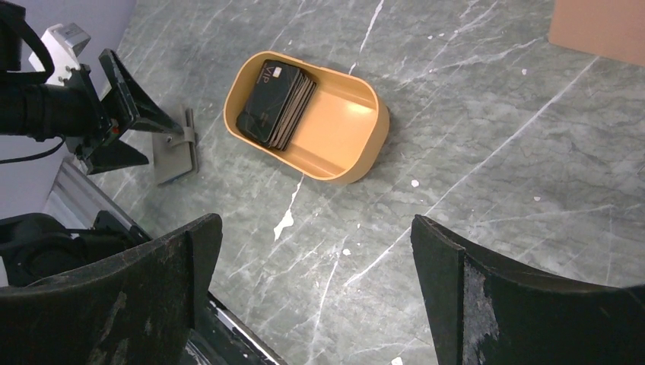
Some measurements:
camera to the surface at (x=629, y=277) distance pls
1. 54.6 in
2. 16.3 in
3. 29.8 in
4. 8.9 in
4
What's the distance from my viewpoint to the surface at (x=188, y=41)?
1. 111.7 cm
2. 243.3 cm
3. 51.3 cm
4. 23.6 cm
3
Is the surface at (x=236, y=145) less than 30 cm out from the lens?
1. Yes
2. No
2
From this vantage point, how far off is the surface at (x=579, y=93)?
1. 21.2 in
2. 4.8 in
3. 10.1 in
3
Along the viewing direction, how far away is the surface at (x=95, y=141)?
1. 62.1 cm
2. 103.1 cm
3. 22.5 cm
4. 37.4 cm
4
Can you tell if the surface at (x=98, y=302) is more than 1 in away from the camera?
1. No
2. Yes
2
